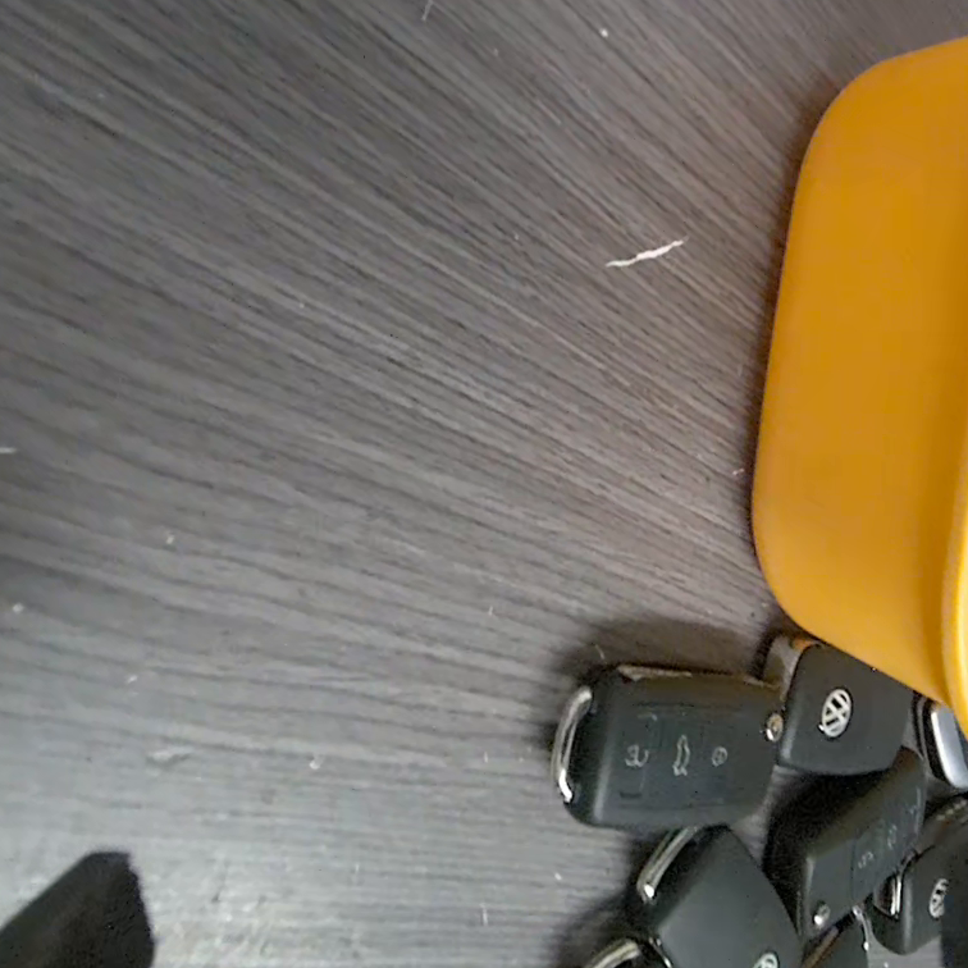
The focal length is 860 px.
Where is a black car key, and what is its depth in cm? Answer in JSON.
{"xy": [713, 921], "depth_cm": 21.5}
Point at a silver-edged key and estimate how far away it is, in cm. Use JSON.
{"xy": [662, 735], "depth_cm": 19.3}
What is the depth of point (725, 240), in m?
0.210
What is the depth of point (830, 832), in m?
0.241
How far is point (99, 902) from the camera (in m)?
0.089
